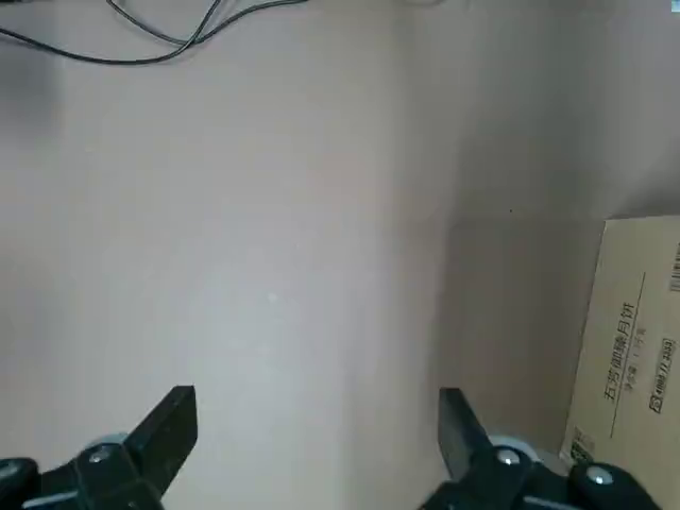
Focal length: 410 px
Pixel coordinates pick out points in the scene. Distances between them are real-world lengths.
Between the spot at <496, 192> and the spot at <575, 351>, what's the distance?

About 24.9 cm.

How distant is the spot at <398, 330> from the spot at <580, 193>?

About 31.1 cm.

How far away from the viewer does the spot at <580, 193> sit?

About 55.8 cm.

